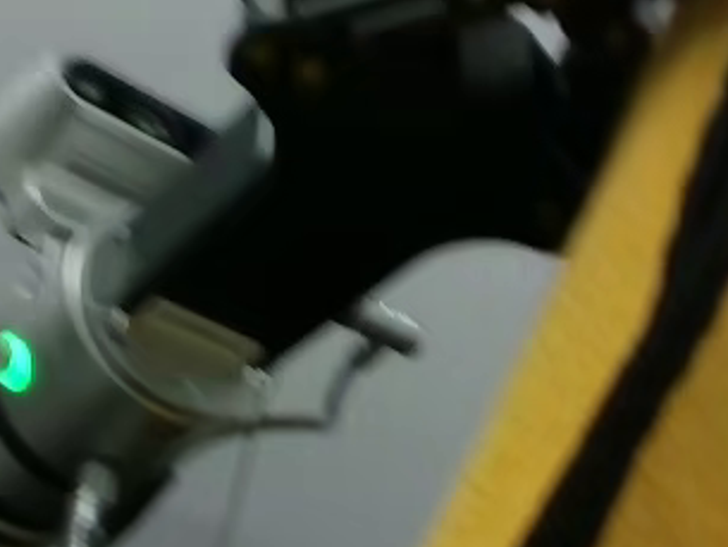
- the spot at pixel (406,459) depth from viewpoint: 688 millimeters.
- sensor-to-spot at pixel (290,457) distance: 676 millimeters.
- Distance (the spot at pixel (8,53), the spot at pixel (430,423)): 259 millimeters.
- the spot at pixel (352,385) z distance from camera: 680 millimeters.
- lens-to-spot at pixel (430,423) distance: 690 millimeters.
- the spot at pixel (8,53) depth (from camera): 639 millimeters.
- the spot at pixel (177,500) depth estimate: 666 millimeters.
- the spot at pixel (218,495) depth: 670 millimeters.
